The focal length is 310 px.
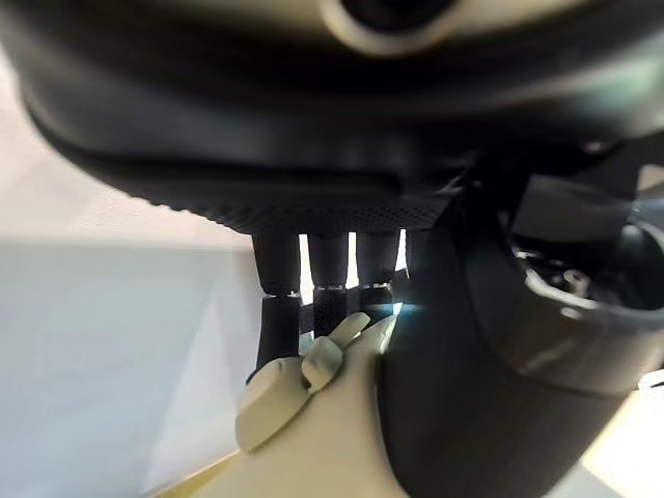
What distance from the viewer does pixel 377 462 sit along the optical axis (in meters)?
0.071

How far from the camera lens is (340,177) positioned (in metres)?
0.060

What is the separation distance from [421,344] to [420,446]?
0.022 metres

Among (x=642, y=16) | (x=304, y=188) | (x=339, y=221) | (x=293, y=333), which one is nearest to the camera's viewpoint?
(x=642, y=16)

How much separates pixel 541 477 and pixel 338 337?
6.4 centimetres

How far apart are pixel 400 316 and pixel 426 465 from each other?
3.1cm

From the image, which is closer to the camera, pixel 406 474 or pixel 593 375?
pixel 593 375

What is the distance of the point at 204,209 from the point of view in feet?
0.236

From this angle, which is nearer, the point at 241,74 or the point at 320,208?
the point at 241,74

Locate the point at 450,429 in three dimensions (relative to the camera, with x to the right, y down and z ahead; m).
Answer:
(0.020, 0.032, 0.060)

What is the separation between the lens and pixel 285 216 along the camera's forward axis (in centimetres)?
8.1

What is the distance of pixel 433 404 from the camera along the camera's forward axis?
6.3 cm

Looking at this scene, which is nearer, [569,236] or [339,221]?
[569,236]

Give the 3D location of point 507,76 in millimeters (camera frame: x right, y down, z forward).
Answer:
(22, -26, 44)

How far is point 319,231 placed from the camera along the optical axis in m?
0.097

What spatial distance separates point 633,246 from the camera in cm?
5.2

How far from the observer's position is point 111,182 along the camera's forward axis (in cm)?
6.0

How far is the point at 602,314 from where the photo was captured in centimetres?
4.5

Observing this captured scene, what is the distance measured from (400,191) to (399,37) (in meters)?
0.027

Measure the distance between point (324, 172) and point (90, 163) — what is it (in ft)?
0.140

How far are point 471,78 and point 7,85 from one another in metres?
0.257

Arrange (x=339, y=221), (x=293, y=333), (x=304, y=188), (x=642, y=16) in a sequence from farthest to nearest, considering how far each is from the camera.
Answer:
(x=293, y=333) > (x=339, y=221) > (x=304, y=188) > (x=642, y=16)

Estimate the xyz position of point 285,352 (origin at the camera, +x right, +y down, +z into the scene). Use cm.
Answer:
(-2.3, 3.4, 11.8)
